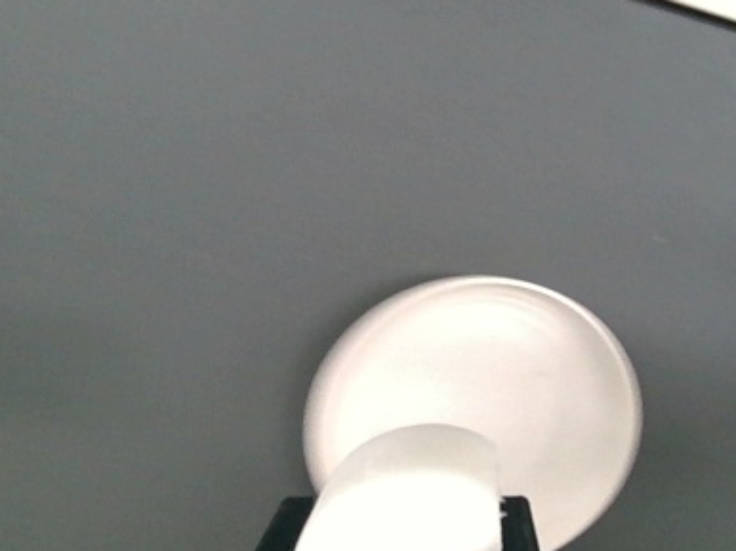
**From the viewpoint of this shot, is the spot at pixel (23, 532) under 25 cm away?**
Nope.

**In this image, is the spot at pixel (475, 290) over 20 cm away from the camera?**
Yep.

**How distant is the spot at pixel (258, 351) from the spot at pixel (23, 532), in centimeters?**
19.0 cm.

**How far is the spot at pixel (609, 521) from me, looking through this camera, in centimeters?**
48.8 cm.

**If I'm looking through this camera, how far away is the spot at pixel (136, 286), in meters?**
0.443 m.

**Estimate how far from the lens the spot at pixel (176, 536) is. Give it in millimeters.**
485 mm.

